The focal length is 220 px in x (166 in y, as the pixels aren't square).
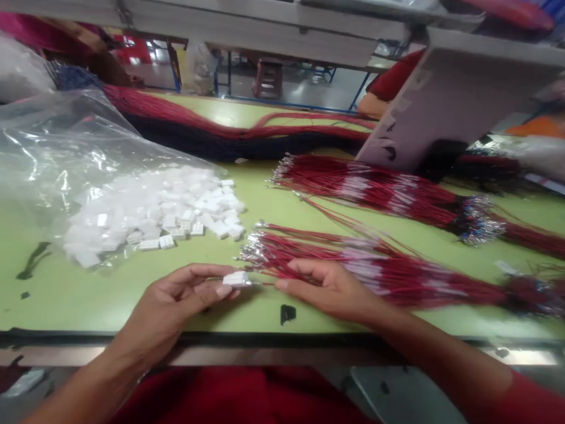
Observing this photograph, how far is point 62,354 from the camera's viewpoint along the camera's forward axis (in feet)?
0.864

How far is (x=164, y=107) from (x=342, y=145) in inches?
23.26

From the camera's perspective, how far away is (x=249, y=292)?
1.101 ft

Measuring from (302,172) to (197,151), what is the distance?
27.6 cm

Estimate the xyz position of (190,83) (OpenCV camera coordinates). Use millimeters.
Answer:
(-780, -1443, 1782)

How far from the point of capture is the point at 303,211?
1.530 feet

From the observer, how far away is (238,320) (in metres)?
0.305

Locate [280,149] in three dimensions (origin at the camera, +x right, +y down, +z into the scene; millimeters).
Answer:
(-5, -222, 582)

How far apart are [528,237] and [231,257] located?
58.6cm

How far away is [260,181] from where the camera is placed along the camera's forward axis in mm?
507

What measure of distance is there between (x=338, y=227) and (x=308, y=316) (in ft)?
0.683

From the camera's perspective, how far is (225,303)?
320 mm

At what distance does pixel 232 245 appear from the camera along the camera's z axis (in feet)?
1.257

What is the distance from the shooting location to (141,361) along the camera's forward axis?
21.1 cm

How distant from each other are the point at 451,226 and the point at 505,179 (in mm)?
408

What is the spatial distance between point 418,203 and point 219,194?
0.419m

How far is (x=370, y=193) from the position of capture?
494mm

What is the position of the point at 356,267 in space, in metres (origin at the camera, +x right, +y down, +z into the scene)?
(0.110, 0.109, 0.348)
